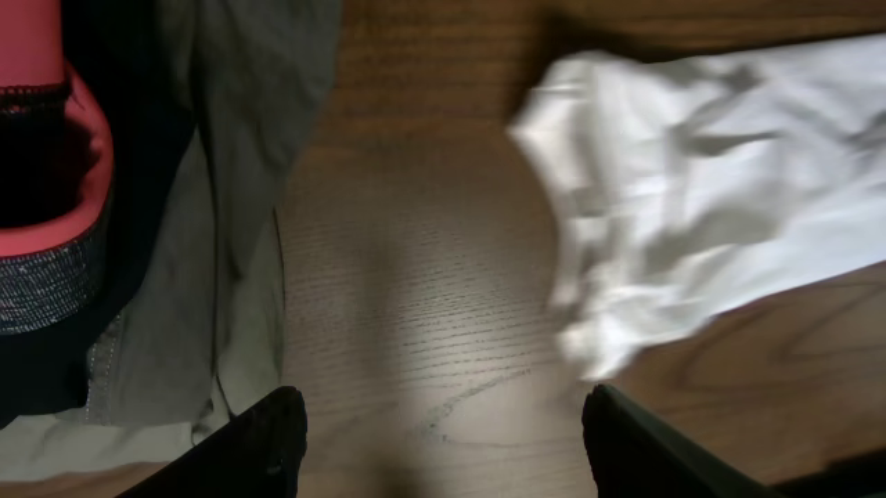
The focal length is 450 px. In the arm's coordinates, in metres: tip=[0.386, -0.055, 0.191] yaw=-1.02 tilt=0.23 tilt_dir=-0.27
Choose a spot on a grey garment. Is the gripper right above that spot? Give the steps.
Grey garment: at (251, 49)
Where the gripper would land: (392, 210)
Offset right in the picture ~ -0.069 m
Offset up in the picture ~ 0.090 m
Picture right, in the arm's axes = (cos(yaw), sin(yaw)) = (cos(-1.02), sin(-1.02)) = (0.523, -0.852)
Picture up, in the arm's axes = (-sin(yaw), cos(yaw)) = (0.852, 0.523)
Move = offset right * picture right + offset up * picture up = -0.069 * (0.523, -0.852) + 0.090 * (0.852, 0.523) = (0.041, 0.106) m
Target = tip + move = (0.386, -0.055) + (0.041, 0.106) = (0.427, 0.051) m
Distance to move = sqrt(0.041**2 + 0.106**2) = 0.114 m
Lined up (within 0.02 m)? 0.114 >= 0.02, so no
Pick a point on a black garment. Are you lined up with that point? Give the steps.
Black garment: at (152, 125)
Where the gripper would land: (392, 210)
Offset right in the picture ~ -0.097 m
Offset up in the picture ~ 0.055 m
Picture right, in the arm's axes = (cos(yaw), sin(yaw)) = (cos(-1.02), sin(-1.02)) = (0.523, -0.852)
Picture up, in the arm's axes = (-sin(yaw), cos(yaw)) = (0.852, 0.523)
Move = offset right * picture right + offset up * picture up = -0.097 * (0.523, -0.852) + 0.055 * (0.852, 0.523) = (-0.004, 0.111) m
Target = tip + move = (0.386, -0.055) + (-0.004, 0.111) = (0.382, 0.056) m
Distance to move = sqrt((-0.004)**2 + 0.111**2) = 0.111 m
Lined up (within 0.02 m)? 0.111 >= 0.02, so no
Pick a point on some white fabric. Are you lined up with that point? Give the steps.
White fabric: at (709, 157)
Where the gripper would land: (392, 210)
Offset right in the picture ~ 0.216 m
Offset up in the picture ~ 0.033 m
Picture right, in the arm's axes = (cos(yaw), sin(yaw)) = (cos(-1.02), sin(-1.02)) = (0.523, -0.852)
Picture up, in the arm's axes = (-sin(yaw), cos(yaw)) = (0.852, 0.523)
Move = offset right * picture right + offset up * picture up = 0.216 * (0.523, -0.852) + 0.033 * (0.852, 0.523) = (0.141, -0.167) m
Target = tip + move = (0.386, -0.055) + (0.141, -0.167) = (0.527, -0.222) m
Distance to move = sqrt(0.141**2 + (-0.167)**2) = 0.219 m
Lined up (within 0.02 m)? 0.219 >= 0.02, so no
